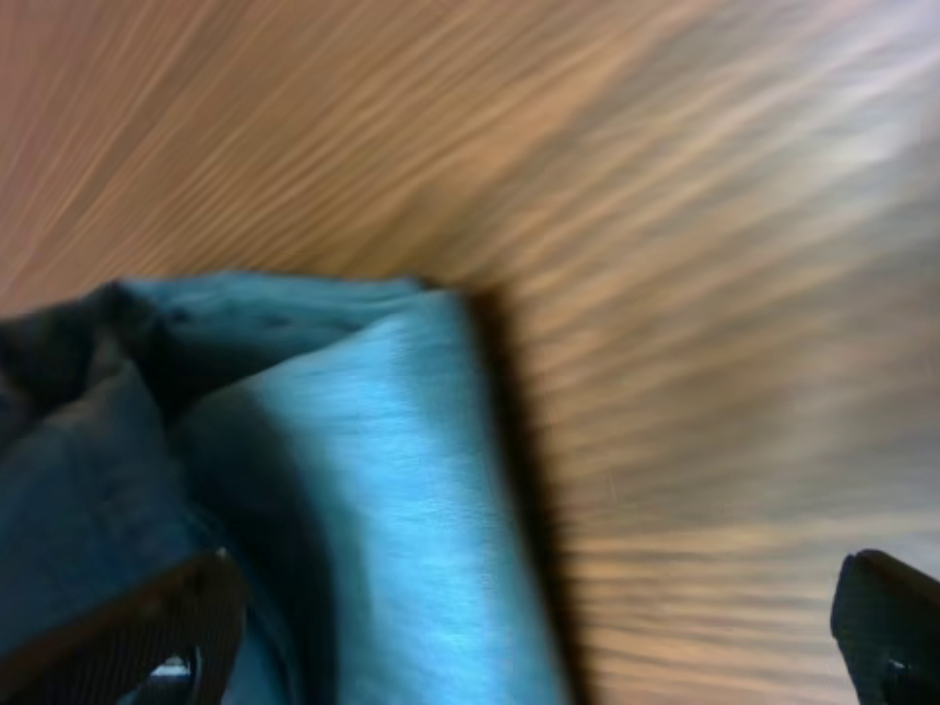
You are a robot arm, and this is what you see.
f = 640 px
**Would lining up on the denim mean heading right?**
No.

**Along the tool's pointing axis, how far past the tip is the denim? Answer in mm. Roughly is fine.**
117 millimeters.

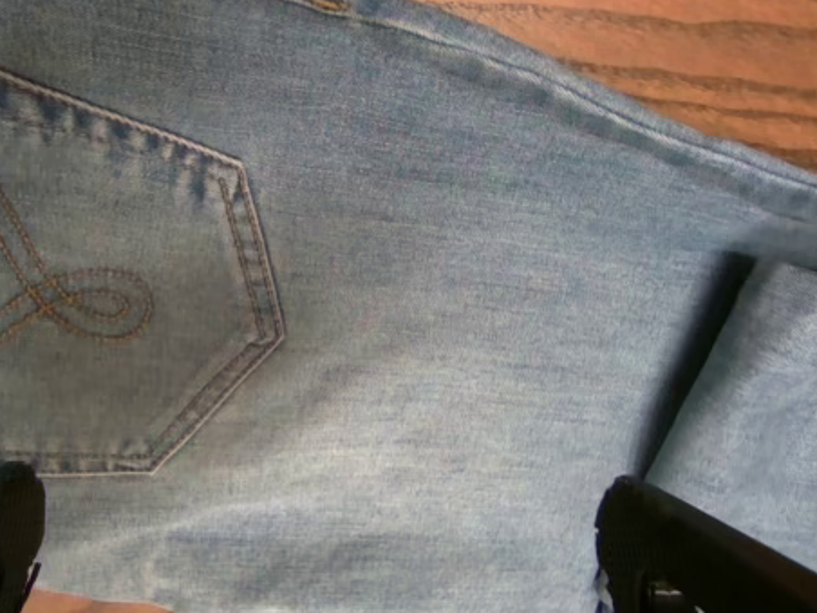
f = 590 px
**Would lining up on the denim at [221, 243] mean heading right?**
No.

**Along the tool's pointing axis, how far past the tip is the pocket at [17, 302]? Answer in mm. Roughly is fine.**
98 millimeters.

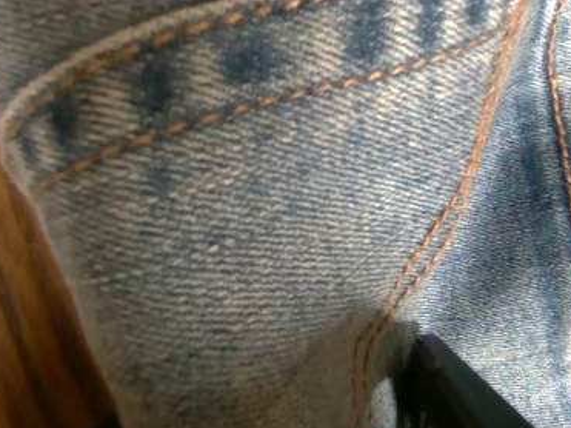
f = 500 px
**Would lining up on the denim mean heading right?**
Yes.

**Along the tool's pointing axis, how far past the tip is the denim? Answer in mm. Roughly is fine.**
6 millimeters.

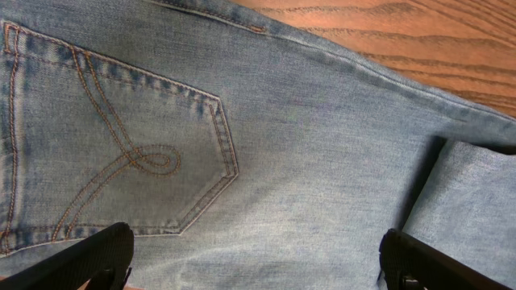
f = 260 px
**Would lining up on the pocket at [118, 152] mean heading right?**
No.

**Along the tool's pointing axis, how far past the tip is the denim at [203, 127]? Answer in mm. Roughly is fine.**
108 millimeters.

